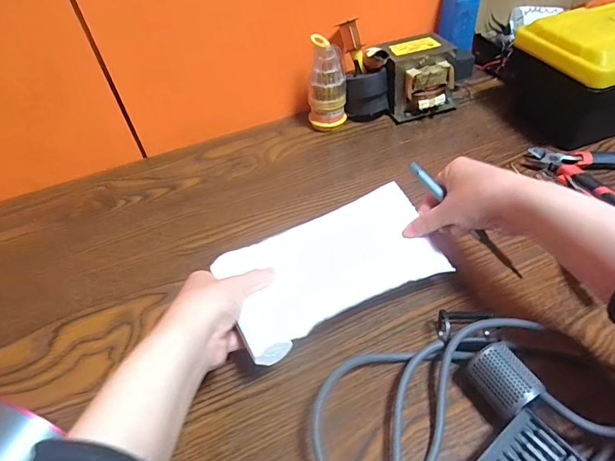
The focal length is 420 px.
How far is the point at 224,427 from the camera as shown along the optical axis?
327 mm

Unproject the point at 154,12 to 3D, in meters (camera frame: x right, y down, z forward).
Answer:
(-0.172, -0.247, 0.488)

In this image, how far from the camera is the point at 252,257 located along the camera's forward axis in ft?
1.21

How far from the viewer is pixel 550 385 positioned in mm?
335

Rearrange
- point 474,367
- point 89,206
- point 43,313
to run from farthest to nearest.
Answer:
1. point 89,206
2. point 43,313
3. point 474,367

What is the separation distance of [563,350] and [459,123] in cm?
33.9

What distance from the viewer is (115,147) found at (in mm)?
547

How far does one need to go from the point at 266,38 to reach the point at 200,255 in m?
0.29

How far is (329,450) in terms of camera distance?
12.19 inches

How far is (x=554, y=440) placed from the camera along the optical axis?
27.8 cm

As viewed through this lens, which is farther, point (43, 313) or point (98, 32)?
point (98, 32)

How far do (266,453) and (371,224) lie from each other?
0.21 m

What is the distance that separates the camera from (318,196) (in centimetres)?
49.3

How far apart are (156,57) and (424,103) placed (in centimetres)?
33.9

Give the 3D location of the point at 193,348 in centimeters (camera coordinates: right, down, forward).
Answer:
(-7.1, 7.3, 26.7)

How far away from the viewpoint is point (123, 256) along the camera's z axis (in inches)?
18.08

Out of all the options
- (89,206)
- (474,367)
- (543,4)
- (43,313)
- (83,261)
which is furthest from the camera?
(543,4)

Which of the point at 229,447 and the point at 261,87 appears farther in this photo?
the point at 261,87

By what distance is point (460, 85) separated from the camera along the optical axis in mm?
637

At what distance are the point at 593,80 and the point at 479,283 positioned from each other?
25.2 centimetres

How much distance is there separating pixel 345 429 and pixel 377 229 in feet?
0.57

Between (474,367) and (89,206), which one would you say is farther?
(89,206)

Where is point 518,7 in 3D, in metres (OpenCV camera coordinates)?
(0.320, -0.337, 0.625)
